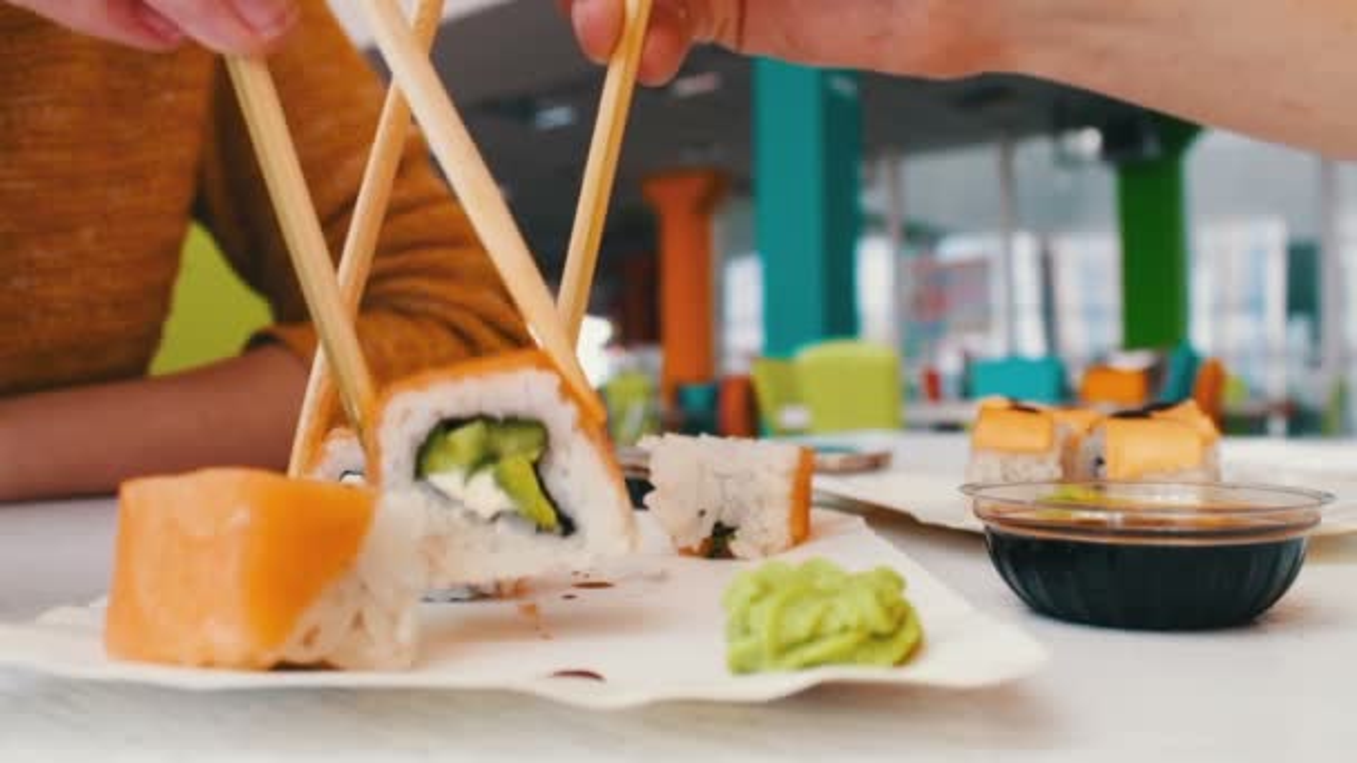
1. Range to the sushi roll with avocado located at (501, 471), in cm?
35.9 cm
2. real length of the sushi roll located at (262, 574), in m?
0.055 m
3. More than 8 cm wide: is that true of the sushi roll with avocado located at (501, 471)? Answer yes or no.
no
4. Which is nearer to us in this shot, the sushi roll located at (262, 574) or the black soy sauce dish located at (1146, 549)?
the sushi roll
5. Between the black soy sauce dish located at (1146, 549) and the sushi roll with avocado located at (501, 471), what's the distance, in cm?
13.1 cm
